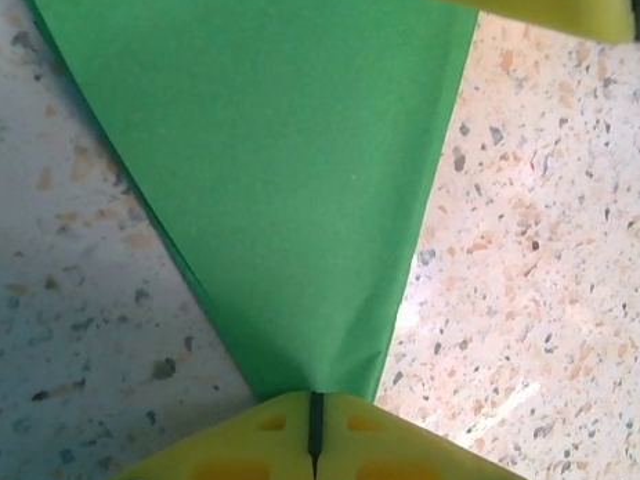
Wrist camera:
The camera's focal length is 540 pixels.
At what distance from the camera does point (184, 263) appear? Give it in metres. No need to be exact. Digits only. 0.08
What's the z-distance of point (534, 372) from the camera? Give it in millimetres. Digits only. 120
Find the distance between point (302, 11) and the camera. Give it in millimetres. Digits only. 80
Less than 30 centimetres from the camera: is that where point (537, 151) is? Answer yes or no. yes
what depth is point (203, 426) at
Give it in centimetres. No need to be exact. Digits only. 9
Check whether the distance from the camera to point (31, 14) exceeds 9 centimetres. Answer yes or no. no
